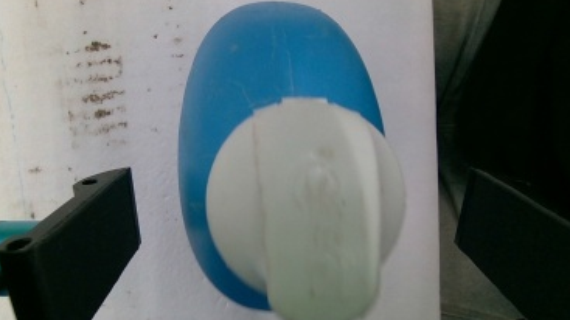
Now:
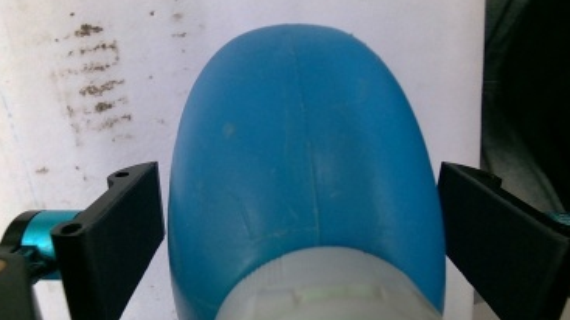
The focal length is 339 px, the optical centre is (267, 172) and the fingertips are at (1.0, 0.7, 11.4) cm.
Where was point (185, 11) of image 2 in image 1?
[184, 36]
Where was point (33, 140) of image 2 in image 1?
[31, 141]
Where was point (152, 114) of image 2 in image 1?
[147, 122]
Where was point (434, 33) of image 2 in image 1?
[394, 67]
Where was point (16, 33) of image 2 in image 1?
[31, 45]
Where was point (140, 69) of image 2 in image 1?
[140, 82]
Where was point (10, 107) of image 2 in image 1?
[13, 110]
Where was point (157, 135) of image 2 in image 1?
[149, 142]
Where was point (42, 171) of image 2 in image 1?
[35, 171]
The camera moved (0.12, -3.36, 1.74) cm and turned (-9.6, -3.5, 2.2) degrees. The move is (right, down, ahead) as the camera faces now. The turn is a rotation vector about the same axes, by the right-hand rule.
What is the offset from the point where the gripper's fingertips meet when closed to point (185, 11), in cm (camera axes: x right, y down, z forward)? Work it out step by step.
Same point in image 1: (184, 36)
Lens distortion: small
Corrected for the turn = (184, 36) rotated by (9.6, 3.5, -2.2) degrees = (193, -30)
Disparity in y = -30 - 11 = -41 px
Pixels from centre = -30 - 172 = -202 px
Depth = (focal length * move down - pixels from centre * move ahead) / disparity = (339 * (-3.36) - (-202) * 1.74) / (-41) = (-1139.04 - (-351.48)) / (-41) = -787.56 / (-41) = 19.2 cm
Right of the camera = (x - centre x) * depth / focal length = (185 - 267) * 19.2 / 339 = -4.6 cm
Down from the camera = (y - centre y) * depth / focal length = (11 - 172) * 19.2 / 339 = -9.1 cm
Offset = (right, down, depth) - fingertips = (-4.6, -9.1, 19.2) - (1.0, 0.7, 11.4) = (-5.6, -9.8, 7.8) cm
Would the fingertips close on that exact spot? no
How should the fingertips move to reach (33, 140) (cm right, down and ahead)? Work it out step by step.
Same point in image 1: (31, 141)
Lens distortion: small
Corrected for the turn = (31, 141) rotated by (9.6, 3.5, -2.2) degrees = (53, 93)
Disparity in y = 93 - 140 = -47 px
Pixels from centre = 93 - 172 = -79 px
Depth = (focal length * move down - pixels from centre * move ahead) / disparity = (339 * (-3.36) - (-79) * 1.74) / (-47) = (-1139.04 - (-137.46)) / (-47) = -1001.58 / (-47) = 21.3 cm
Right of the camera ~ -14.9 cm
Down from the camera ~ -2.0 cm
Offset = (right, down, depth) - fingertips = (-14.9, -2.0, 21.3) - (1.0, 0.7, 11.4) = (-15.9, -2.7, 9.9) cm
Would the fingertips close on that exact spot? no
